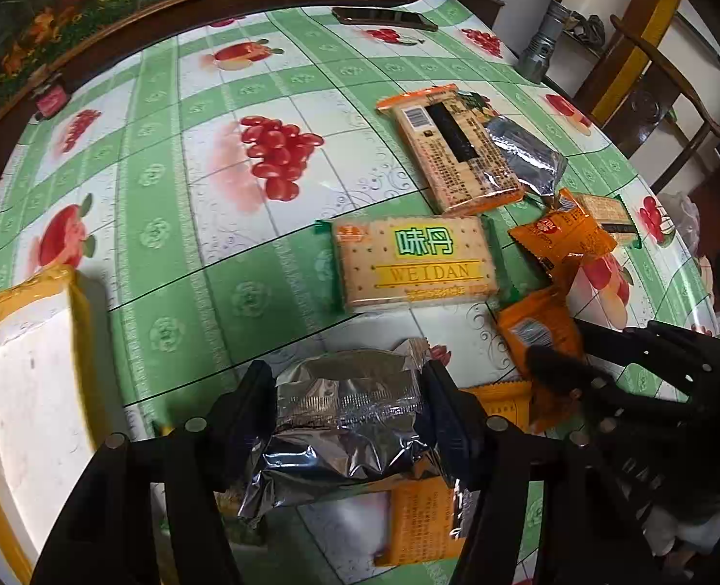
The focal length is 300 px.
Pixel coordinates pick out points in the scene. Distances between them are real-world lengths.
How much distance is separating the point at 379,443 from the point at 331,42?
393 millimetres

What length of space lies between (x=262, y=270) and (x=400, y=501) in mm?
137

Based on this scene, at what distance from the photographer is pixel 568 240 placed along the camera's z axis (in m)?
0.165

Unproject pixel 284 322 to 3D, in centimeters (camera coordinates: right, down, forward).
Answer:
(-3.8, 1.5, 14.6)

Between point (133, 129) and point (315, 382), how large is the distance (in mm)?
276

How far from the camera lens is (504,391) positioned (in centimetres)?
14.0

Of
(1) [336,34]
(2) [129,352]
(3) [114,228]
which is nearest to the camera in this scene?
(2) [129,352]

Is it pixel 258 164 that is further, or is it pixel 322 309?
pixel 258 164

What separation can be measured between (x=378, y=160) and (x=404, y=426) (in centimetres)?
16.7

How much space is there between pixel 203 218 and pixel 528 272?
21.0 centimetres

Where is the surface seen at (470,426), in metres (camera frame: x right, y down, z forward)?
(0.031, 0.037, 0.073)

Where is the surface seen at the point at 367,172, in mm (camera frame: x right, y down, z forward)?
(5, -78, 185)

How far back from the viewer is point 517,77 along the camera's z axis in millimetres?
305

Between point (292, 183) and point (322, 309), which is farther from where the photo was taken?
point (292, 183)

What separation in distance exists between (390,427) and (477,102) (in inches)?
11.26

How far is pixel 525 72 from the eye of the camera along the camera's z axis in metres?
0.303

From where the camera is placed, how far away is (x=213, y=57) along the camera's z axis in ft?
0.773

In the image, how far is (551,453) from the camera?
6.0 centimetres

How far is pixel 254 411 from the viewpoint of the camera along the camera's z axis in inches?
3.31

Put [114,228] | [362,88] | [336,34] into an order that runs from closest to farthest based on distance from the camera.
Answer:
[114,228] < [362,88] < [336,34]

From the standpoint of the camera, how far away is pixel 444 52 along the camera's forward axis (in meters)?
0.292

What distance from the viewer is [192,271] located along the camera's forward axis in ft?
0.486
